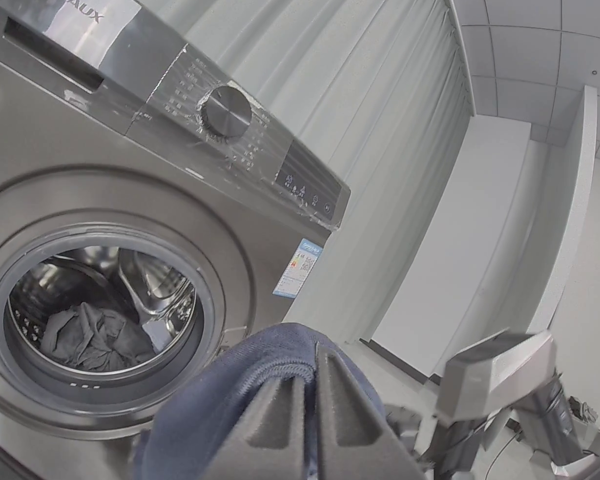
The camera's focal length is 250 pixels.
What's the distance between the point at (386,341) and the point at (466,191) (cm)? 175.1 cm
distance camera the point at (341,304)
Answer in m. 1.797 m
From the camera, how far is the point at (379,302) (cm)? 227.9 cm
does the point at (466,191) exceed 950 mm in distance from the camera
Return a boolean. True
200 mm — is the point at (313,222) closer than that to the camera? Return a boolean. False
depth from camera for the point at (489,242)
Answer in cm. 208.9 cm
